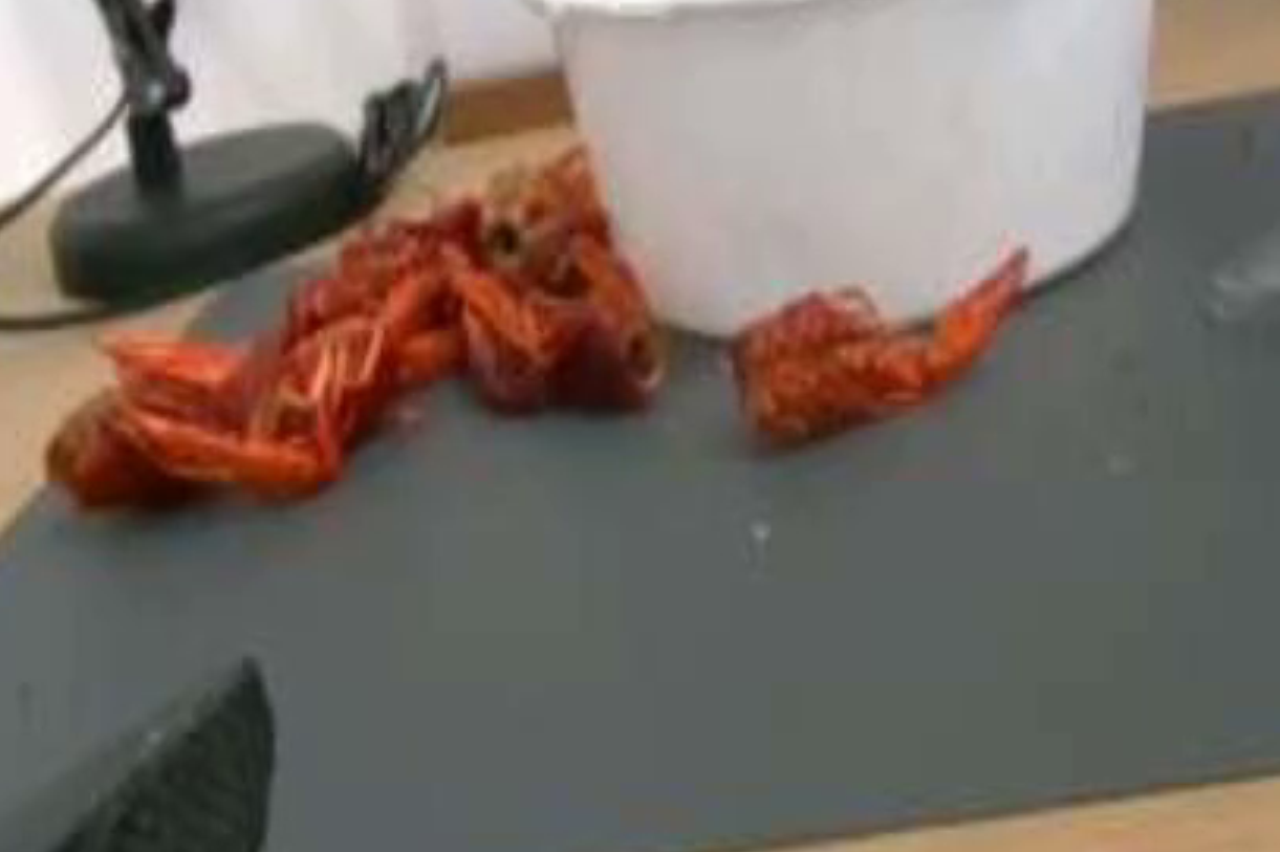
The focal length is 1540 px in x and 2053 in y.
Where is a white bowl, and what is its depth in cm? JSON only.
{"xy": [860, 70], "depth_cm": 44.0}
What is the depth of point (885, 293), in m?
0.472
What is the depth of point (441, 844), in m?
0.308
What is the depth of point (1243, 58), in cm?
68.3
